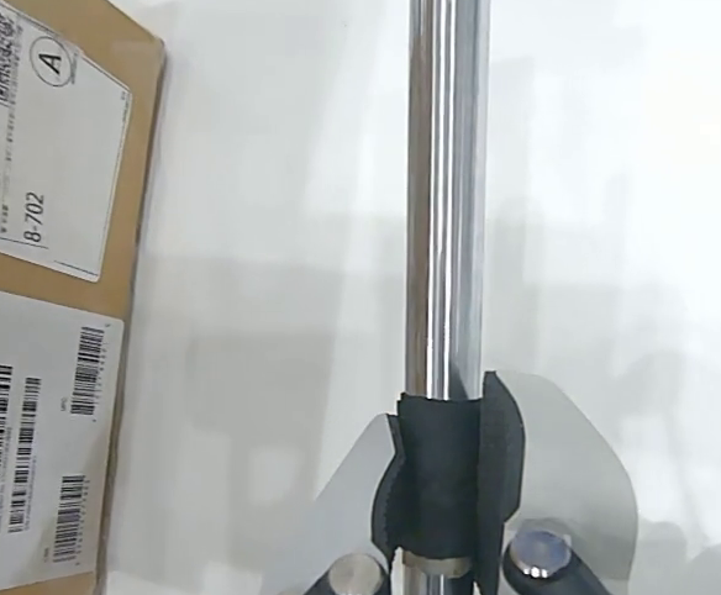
How far is the surface at [248, 51] to the rod at pixel [450, 148]? No need to be exact. Around 17 centimetres.
Nearer to camera: the rod at pixel [450, 148], or the surface at [711, 253]? The rod at pixel [450, 148], I think.
Say the depth of the surface at [669, 206]. No need to be exact. 17 centimetres, roughly.
Using depth, how far is the surface at [669, 206] from the surface at [391, 391]? No need to be exact. Roughly 10 centimetres in a straight line.
Distance of the surface at [716, 27] from the lens? No need to be exact. About 17 centimetres from the camera.
